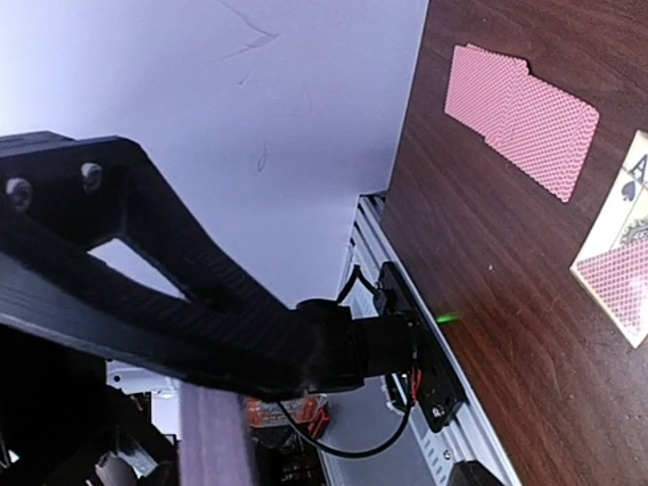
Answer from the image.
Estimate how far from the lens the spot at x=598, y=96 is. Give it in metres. Looks like 0.226 metres.
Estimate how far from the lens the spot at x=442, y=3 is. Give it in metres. Looks like 0.375 metres.
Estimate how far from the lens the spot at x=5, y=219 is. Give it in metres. Looks like 0.063 metres.
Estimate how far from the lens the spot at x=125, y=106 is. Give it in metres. Looks like 0.456 metres.
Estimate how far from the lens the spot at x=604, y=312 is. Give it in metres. Looks like 0.233 metres.
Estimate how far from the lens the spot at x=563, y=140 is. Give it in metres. Looks like 0.257 metres.
